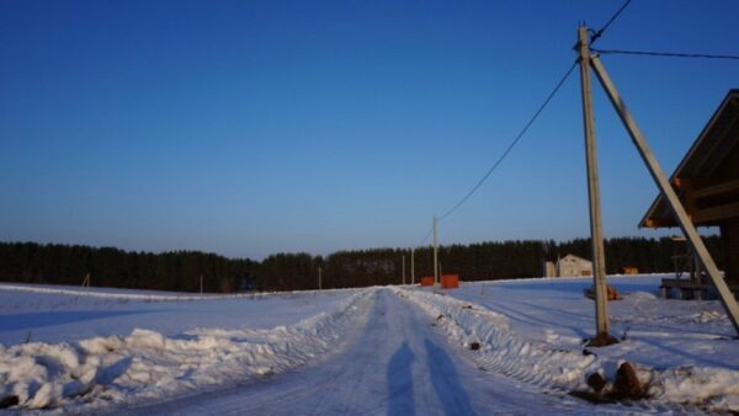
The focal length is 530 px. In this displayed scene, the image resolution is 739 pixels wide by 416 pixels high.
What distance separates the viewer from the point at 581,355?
9359mm

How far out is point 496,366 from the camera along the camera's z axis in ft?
34.1

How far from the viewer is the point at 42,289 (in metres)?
55.0

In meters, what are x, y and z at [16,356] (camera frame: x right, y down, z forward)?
(-5.42, 2.28, 8.15)

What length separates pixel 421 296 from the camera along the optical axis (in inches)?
1682

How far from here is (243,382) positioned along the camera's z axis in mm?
8867

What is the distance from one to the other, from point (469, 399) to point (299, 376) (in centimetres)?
343

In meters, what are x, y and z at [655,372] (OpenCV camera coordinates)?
(4.05, 2.32, 7.49)

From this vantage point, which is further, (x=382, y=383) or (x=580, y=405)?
(x=382, y=383)

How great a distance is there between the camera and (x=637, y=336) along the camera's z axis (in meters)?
11.5

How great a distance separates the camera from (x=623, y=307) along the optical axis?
69.4 feet

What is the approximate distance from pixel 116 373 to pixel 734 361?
937 cm

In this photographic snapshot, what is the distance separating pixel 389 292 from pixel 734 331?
52234 millimetres

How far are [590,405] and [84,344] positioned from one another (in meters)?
8.24

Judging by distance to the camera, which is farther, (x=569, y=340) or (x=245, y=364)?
(x=569, y=340)

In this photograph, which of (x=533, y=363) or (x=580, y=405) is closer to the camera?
(x=580, y=405)

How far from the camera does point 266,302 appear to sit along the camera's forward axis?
38938 millimetres

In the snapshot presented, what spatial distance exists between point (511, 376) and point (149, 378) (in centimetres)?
607

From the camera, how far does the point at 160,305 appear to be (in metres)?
33.4

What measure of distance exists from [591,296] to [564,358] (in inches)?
763

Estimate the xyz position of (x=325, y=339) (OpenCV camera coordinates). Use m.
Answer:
(-1.26, 3.79, 15.34)

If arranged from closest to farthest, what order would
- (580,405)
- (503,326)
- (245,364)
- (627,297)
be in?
(580,405) → (245,364) → (503,326) → (627,297)

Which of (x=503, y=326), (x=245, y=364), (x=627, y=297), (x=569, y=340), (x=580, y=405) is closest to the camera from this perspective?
(x=580, y=405)
